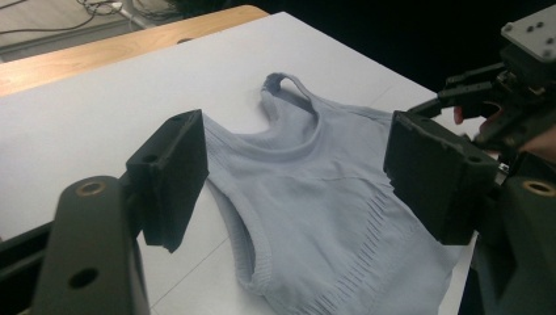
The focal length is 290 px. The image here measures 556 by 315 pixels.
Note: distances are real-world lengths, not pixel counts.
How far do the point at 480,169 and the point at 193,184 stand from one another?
0.281 ft

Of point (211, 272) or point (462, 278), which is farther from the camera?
point (462, 278)

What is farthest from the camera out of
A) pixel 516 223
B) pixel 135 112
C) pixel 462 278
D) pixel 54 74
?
pixel 54 74

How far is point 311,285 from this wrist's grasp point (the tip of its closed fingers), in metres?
0.187

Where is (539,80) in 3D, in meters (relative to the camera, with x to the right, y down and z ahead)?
(0.230, -0.067, 0.248)

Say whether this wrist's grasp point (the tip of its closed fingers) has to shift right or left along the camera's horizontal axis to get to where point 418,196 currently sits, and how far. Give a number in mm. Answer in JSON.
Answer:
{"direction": "right", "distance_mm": 42}

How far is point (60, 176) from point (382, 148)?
375 millimetres

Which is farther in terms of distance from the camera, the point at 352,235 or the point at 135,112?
the point at 135,112

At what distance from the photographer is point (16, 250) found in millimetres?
63

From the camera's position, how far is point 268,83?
0.420 metres

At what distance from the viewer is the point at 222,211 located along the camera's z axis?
0.280 m

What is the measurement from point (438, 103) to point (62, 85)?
0.443 metres

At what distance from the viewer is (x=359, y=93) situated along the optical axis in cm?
47.6

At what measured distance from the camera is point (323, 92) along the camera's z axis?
45.8cm

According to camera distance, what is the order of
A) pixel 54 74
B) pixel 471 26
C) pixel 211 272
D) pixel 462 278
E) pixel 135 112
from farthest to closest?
pixel 471 26 → pixel 54 74 → pixel 135 112 → pixel 462 278 → pixel 211 272

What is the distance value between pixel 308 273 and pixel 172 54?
1.226ft

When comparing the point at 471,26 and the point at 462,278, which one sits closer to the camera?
the point at 462,278

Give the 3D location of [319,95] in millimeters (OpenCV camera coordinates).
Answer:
(66, -98, 450)

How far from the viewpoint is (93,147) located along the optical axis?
297 mm

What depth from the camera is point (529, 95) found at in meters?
0.260

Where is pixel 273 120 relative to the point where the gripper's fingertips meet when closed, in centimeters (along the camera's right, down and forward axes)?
(-1.1, -4.6, 28.0)

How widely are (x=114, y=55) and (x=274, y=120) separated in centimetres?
27.9

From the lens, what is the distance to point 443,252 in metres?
0.302

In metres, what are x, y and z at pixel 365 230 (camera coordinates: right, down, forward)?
(0.093, 0.077, 0.301)

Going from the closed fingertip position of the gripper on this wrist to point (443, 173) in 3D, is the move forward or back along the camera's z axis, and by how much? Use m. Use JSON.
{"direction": "back", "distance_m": 0.026}

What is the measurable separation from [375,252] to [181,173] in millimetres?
253

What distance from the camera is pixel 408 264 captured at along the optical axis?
0.285 metres
